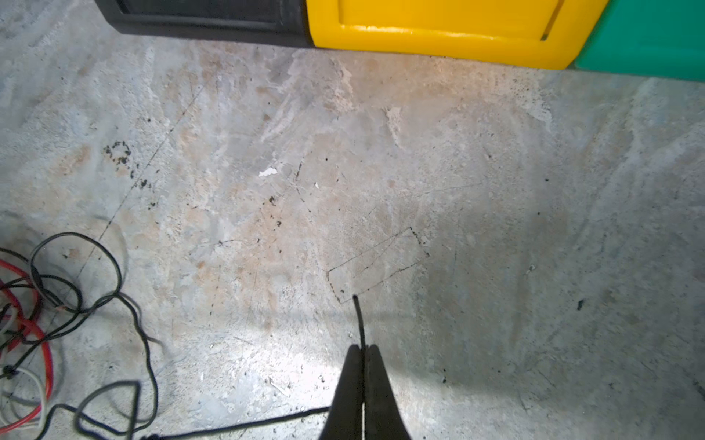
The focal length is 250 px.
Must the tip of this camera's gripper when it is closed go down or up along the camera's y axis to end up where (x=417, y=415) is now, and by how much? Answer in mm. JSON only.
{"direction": "down", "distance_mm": 46}

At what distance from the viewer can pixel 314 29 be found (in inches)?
4.65

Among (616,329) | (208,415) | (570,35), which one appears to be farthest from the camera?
(208,415)

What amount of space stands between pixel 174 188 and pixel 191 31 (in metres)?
0.085

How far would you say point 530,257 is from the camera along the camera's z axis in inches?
5.05

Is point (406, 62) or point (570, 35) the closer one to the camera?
point (570, 35)

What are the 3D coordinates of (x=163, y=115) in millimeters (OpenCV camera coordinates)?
(-132, -63, 164)

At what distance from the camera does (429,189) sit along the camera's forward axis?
138mm

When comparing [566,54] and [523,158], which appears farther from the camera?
[523,158]

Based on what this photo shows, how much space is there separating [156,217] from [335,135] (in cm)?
12.4

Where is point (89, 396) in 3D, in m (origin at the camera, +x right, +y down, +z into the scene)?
(-0.167, 0.103, 0.151)

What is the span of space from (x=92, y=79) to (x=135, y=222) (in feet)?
0.343

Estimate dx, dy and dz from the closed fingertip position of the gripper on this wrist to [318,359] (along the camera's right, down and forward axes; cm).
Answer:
(-2.3, 2.4, 4.2)

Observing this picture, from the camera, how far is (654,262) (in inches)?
4.77

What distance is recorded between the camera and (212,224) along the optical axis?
0.499 feet

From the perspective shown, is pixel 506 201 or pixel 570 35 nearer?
pixel 570 35

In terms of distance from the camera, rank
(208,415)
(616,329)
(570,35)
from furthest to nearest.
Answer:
(208,415), (616,329), (570,35)

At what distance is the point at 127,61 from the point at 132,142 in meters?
0.056

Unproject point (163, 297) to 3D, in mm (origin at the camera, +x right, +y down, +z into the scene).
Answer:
(-122, 47, 151)

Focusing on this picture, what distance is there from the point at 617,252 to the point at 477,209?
0.069 metres

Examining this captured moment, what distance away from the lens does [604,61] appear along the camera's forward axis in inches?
4.05

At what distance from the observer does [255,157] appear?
6.01 inches

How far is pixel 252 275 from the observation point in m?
0.146

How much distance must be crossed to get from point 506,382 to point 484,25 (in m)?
0.157

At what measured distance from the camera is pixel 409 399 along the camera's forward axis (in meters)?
0.129

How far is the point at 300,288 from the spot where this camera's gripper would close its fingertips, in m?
0.060

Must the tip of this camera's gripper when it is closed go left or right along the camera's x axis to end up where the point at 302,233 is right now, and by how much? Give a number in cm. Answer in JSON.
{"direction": "left", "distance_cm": 3.4}
